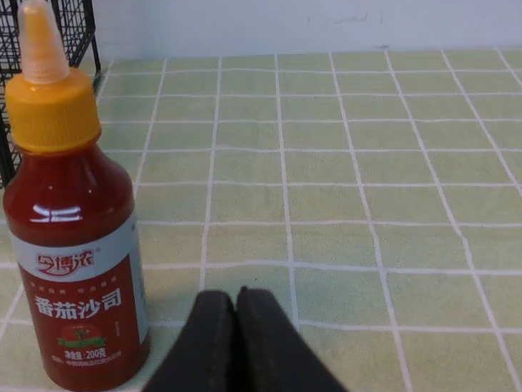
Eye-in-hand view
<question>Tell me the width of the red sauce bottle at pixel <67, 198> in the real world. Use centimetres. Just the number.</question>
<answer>5.0</answer>
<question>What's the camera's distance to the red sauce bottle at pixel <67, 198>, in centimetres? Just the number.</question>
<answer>24.8</answer>
